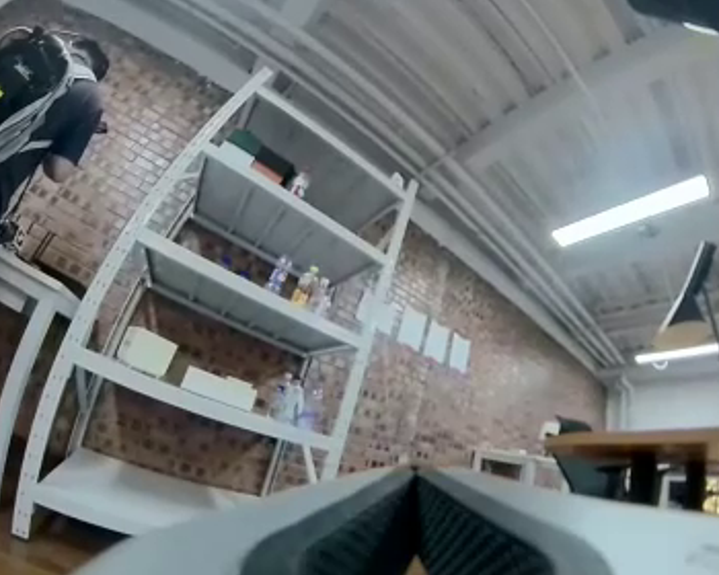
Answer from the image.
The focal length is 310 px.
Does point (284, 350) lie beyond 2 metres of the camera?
Nope
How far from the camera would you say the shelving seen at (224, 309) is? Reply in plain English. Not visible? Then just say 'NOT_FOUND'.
Maybe 1.47 metres.
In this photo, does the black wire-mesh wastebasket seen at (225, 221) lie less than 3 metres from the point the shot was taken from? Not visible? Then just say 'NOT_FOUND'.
NOT_FOUND
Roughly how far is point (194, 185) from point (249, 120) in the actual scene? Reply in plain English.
Close to 0.49 metres.
